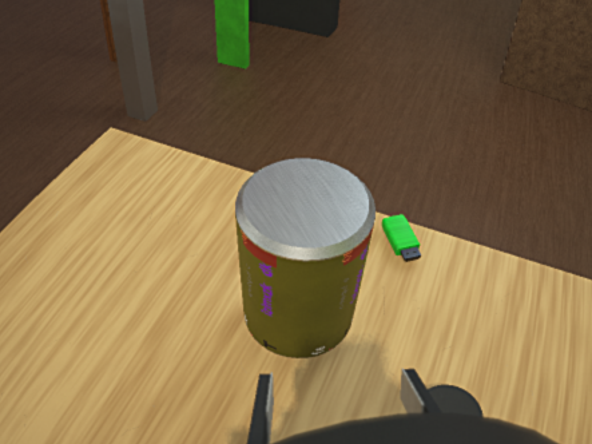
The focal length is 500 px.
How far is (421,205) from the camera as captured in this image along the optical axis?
157.1 cm

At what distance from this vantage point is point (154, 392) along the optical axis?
29.3cm

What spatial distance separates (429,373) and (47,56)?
8.197 feet

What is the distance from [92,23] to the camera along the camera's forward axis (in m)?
2.464

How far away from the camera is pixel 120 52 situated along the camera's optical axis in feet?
5.352

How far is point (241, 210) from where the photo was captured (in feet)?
0.828

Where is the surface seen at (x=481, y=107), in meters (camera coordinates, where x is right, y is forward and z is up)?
(0.796, 1.988, 0.482)

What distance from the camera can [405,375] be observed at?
0.518 feet

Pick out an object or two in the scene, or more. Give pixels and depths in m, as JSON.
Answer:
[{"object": "can", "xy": [302, 254], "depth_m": 0.236}, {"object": "plug", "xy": [401, 237], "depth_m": 0.376}]

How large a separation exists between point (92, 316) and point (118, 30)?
1510 mm

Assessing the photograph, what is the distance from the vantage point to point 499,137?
1.848 meters

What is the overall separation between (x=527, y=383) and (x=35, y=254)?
37.7 centimetres

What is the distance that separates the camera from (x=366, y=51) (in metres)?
2.279

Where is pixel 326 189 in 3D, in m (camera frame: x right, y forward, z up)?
(0.016, 0.264, 0.017)
